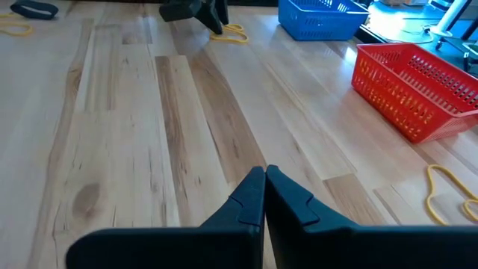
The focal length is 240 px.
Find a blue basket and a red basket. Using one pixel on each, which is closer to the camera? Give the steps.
Blue basket: pixel (314, 19), depth ≈ 42.5 cm
Red basket: pixel (435, 86), depth ≈ 33.5 cm
Comparison: 33.5 < 42.5
Closer: red basket
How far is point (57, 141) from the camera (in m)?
0.22
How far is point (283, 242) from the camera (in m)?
0.07
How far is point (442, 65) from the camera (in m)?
0.33
